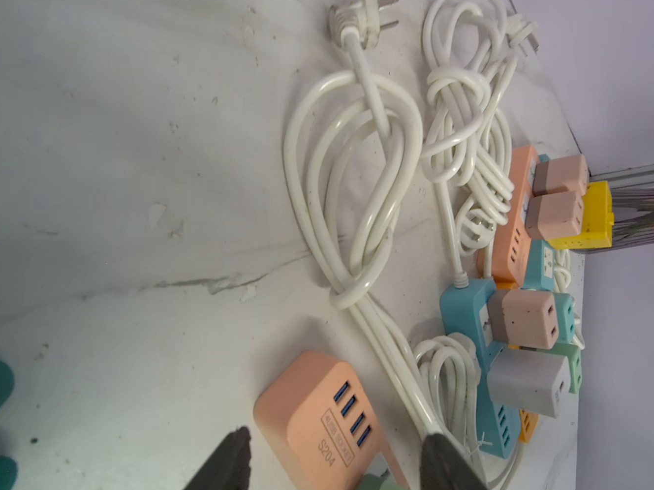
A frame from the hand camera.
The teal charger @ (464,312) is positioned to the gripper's right.
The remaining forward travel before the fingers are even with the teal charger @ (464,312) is 7 inches.
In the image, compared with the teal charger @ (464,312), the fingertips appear lower.
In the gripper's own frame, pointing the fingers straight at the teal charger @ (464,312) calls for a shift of 4 inches right and 3 inches down.
